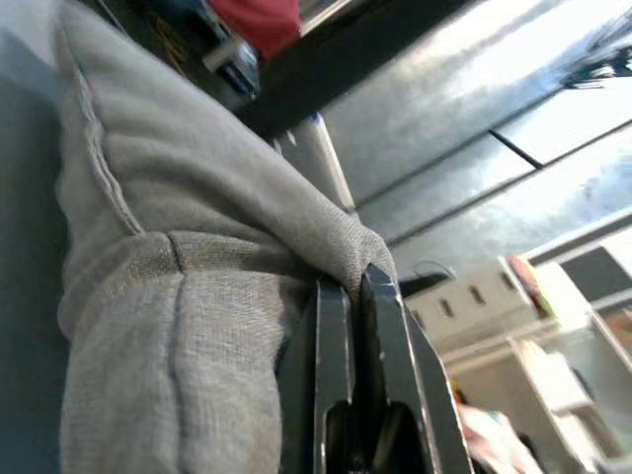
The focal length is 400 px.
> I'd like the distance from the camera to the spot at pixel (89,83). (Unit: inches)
7.9 inches.
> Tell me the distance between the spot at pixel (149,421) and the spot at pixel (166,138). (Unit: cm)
11.8 centimetres.
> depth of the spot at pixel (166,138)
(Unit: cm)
15.8 centimetres.
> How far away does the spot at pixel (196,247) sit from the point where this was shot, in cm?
10.6 centimetres.
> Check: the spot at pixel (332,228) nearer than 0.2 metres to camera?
Yes.
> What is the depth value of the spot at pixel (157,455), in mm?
66 millimetres.
